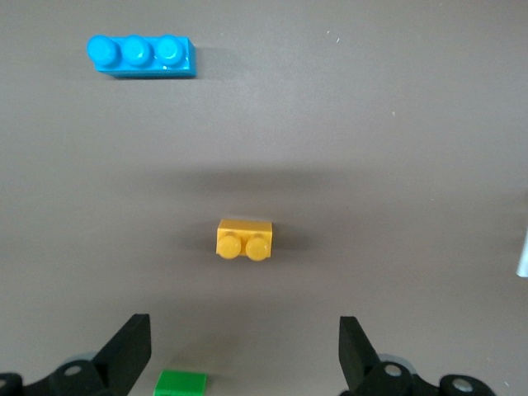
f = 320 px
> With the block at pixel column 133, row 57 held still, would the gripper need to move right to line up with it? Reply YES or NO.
NO
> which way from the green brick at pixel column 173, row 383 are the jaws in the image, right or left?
right
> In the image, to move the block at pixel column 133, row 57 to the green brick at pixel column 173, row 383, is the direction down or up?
down
